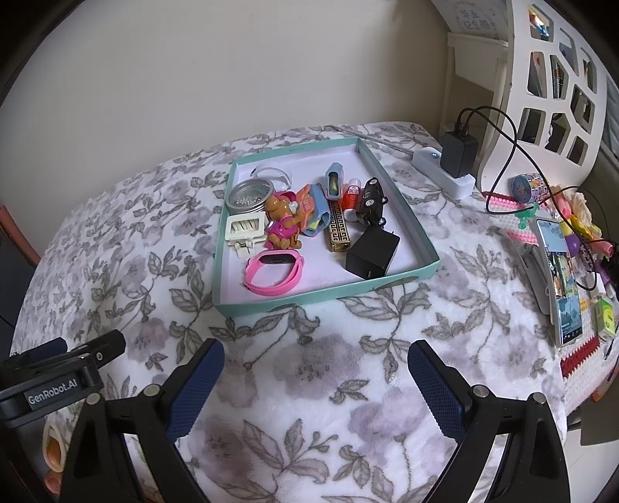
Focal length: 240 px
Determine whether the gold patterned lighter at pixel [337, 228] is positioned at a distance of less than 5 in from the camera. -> No
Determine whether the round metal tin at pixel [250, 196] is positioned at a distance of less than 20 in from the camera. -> Yes
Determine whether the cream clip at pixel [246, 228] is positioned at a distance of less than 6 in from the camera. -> No
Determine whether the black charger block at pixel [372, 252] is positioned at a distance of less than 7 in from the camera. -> No
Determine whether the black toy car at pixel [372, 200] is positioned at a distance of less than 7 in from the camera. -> No
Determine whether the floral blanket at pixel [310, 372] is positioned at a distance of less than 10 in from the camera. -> Yes
